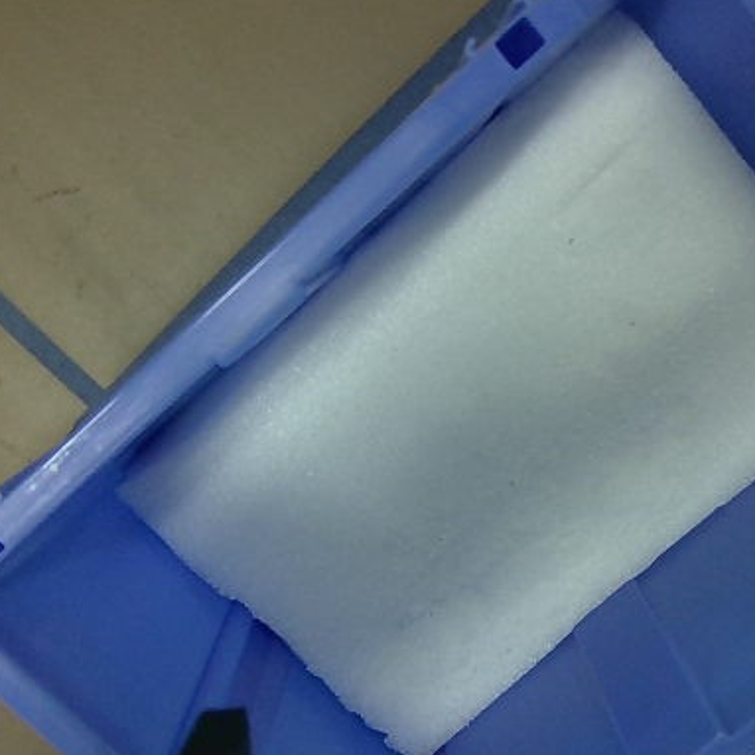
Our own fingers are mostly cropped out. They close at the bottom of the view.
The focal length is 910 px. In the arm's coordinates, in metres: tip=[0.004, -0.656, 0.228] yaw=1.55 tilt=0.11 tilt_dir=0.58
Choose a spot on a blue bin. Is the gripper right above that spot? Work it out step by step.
Blue bin: pixel (58, 598)
Spot straight below the gripper: (452, 449)
Offset right in the picture ≈ -0.127 m
Offset up in the picture ≈ -0.027 m
Picture right, in the arm's axes = (cos(yaw), sin(yaw)) = (cos(1.55), sin(1.55)) = (0.021, 1.000)
Picture up, in the arm's axes = (-sin(yaw), cos(yaw)) = (-1.000, 0.021)
Move = offset right * picture right + offset up * picture up = -0.127 * (0.021, 1.000) + (-0.027) * (-1.000, 0.021) = (0.024, -0.128) m
New position = tip + move = (0.004, -0.656) + (0.024, -0.128) = (0.028, -0.784) m
Length of the move = sqrt(0.024^2 + (-0.128)^2) = 0.130 m
Lined up (within 0.02 m)? 0.130 >= 0.02, so no
